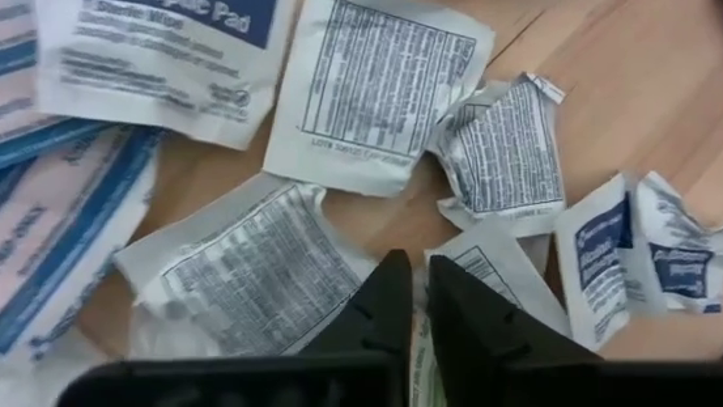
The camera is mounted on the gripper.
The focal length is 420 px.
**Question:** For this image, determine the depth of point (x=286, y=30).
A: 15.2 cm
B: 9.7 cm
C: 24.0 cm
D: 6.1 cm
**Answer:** B

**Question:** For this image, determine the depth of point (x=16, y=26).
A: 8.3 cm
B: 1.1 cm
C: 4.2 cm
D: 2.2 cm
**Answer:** A

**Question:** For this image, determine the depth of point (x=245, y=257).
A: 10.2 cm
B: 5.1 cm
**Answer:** A

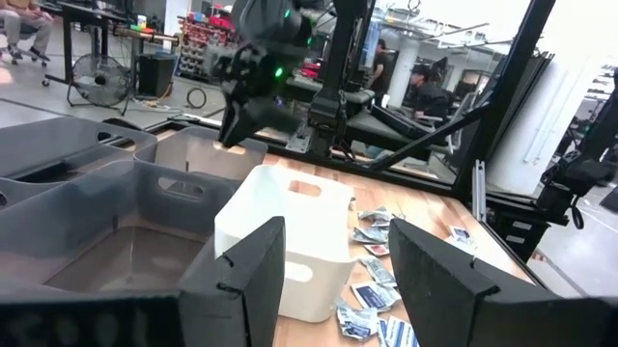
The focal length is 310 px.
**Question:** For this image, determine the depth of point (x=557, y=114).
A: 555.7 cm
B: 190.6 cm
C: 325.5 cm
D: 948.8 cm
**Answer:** C

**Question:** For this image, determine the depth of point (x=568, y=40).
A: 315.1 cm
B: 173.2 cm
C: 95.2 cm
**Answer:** A

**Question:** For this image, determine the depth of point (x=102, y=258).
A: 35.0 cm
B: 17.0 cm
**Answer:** A

